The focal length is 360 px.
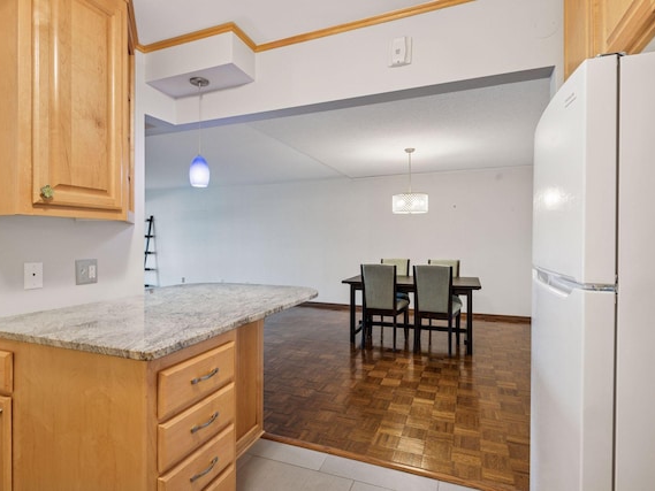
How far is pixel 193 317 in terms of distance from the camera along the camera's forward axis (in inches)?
50.8

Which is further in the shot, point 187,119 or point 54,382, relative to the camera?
point 187,119

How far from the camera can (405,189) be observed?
18.2 ft

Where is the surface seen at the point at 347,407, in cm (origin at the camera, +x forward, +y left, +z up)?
(243, -13, -109)

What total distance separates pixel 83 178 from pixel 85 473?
3.14 ft

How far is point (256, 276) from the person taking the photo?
652 centimetres

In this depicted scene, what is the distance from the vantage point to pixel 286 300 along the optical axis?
1590mm

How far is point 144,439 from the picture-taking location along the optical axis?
952 millimetres

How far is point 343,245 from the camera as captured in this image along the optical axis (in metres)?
5.96

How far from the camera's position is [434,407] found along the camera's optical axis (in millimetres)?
2436

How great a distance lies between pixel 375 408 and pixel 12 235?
2176 millimetres

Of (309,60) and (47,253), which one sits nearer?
(47,253)

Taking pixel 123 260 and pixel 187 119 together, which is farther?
pixel 187 119

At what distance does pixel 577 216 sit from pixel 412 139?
2.91m

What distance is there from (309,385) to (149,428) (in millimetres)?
1971

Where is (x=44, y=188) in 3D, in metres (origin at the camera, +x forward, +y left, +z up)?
(1.16, 0.93, 0.19)

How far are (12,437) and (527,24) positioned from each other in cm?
242

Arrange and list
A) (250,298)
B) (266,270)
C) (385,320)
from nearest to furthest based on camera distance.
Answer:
1. (250,298)
2. (385,320)
3. (266,270)

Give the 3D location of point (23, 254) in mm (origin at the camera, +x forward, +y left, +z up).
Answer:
(1398, 1203, -37)

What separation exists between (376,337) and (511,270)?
2.25m

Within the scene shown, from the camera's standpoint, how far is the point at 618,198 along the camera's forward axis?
0.81 m

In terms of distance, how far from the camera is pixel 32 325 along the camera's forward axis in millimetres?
1192

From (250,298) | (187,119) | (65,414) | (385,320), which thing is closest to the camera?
(65,414)
